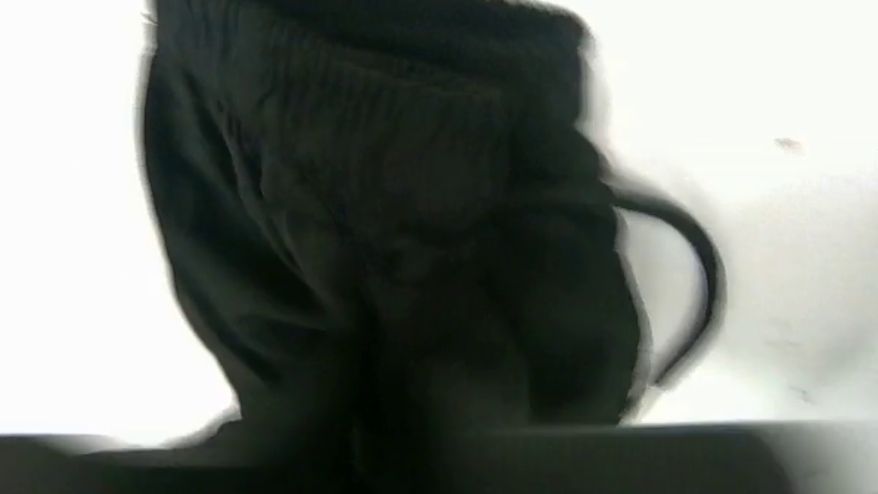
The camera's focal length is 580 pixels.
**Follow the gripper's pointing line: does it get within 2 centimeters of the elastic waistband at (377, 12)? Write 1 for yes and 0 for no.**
0

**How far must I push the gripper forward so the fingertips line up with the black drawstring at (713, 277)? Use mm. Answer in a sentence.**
The gripper's remaining advance to be level with the black drawstring at (713, 277) is 18 millimeters.

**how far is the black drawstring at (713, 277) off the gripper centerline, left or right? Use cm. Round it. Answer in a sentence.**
The arm's lateral step to align the jaws with the black drawstring at (713, 277) is 9 centimeters right.

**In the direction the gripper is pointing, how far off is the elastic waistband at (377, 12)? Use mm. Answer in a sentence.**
Along where the gripper points, the separation between its tips and the elastic waistband at (377, 12) is 64 millimeters.

